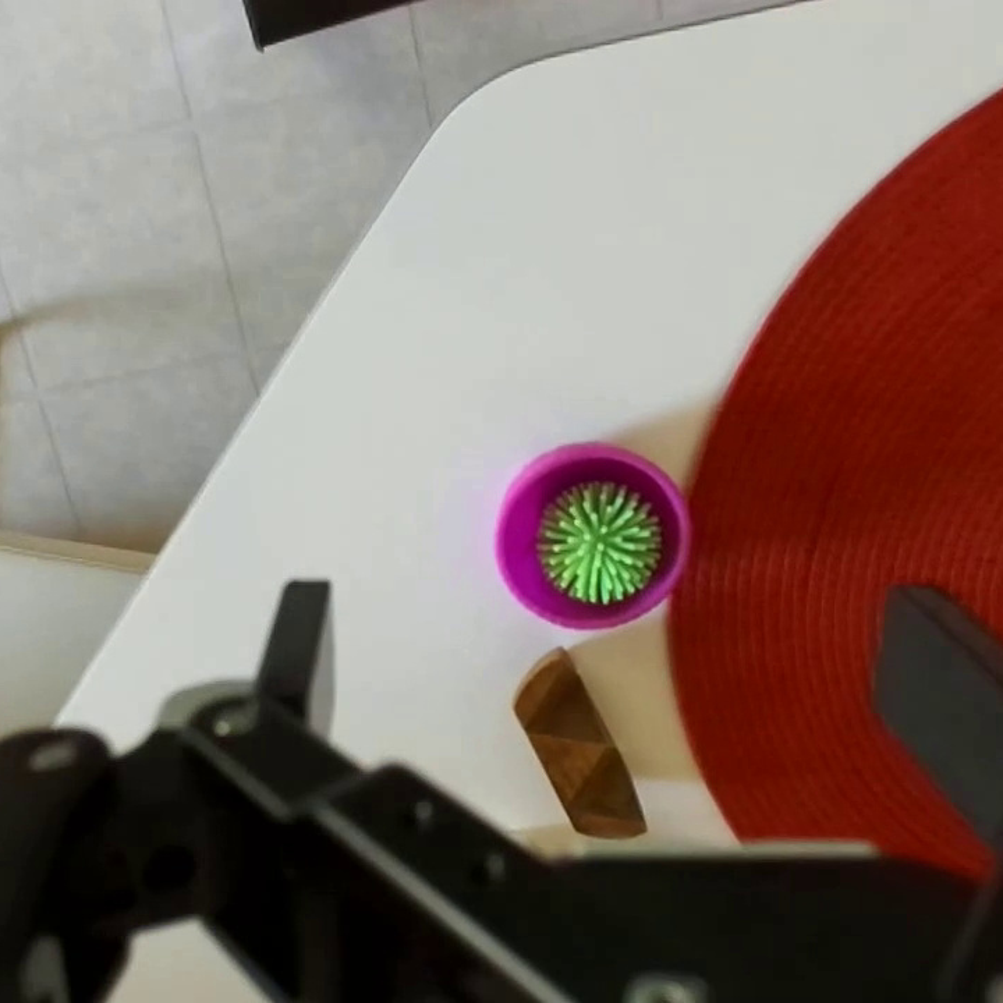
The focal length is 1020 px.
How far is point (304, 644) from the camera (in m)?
0.133
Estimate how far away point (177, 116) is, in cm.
101.8
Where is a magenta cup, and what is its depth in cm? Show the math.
Position in the image: (587, 461)
Edge pixels: (501, 514), (685, 560)
Span in the image = √((685 − 501)² + (560 − 514)²) = 190 px
True span ≈ 5.7 cm
Distance = focal length × true span ÷ span in the image = 1020 × 5.7 ÷ 190 = 30.6 cm
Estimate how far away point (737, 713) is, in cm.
36.3
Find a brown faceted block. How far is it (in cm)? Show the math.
Position in the image: (556, 712)
Edge pixels: (544, 768), (609, 735)
Span in the image = √((609 − 544)² + (768 − 735)²) = 73 px
True span ≈ 2.5 cm
Distance = focal length × true span ÷ span in the image = 1020 × 2.5 ÷ 73 = 34.9 cm
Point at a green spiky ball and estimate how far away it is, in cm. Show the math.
Position in the image: (599, 524)
Edge pixels: (538, 543), (661, 543)
Span in the image = 661 − 538 = 123 px
True span ≈ 3.7 cm
Distance = focal length × true span ÷ span in the image = 1020 × 3.7 ÷ 123 = 30.7 cm
